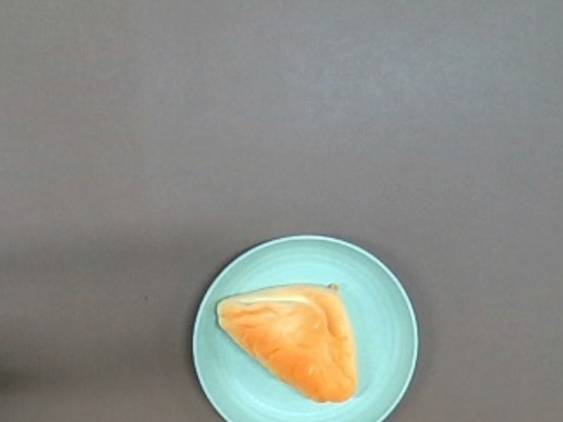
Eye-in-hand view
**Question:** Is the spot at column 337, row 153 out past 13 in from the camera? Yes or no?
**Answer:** yes

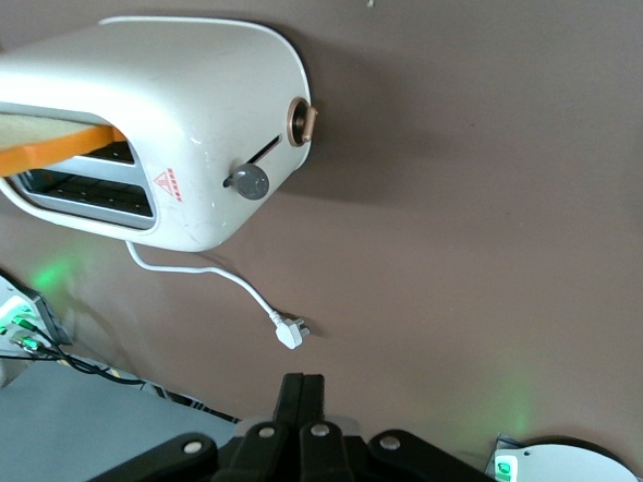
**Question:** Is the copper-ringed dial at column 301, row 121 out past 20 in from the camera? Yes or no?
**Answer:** no

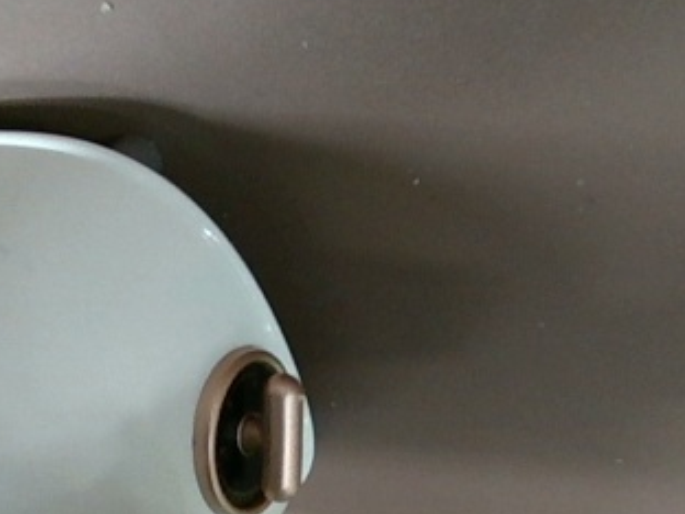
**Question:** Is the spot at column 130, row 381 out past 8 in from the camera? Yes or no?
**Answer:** no

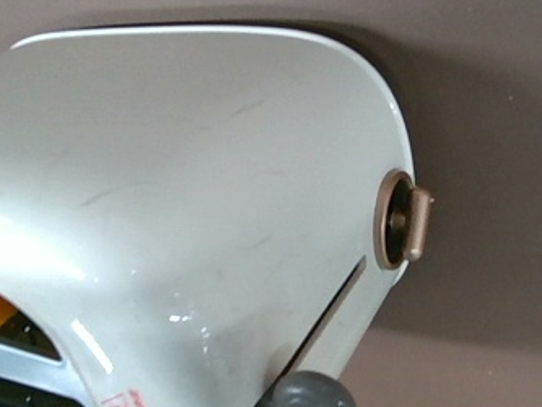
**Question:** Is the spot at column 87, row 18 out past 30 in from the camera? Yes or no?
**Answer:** no

